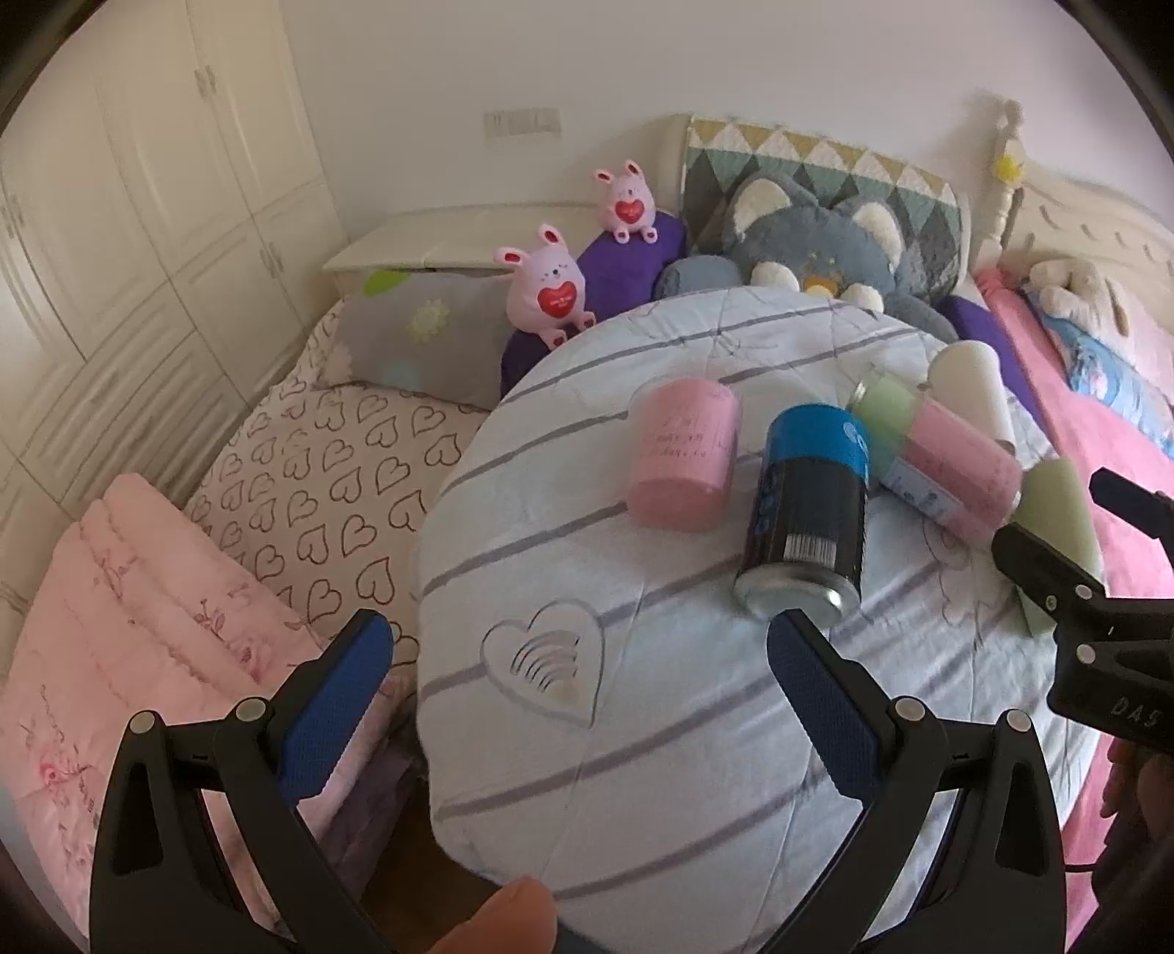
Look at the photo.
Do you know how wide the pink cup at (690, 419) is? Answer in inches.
2.0
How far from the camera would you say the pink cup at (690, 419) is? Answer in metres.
0.228
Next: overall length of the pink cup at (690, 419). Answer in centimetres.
8.3
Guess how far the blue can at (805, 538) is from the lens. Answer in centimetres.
17.9
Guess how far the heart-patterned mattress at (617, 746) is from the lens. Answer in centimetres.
18.6
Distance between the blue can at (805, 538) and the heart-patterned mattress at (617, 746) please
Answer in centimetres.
12.8
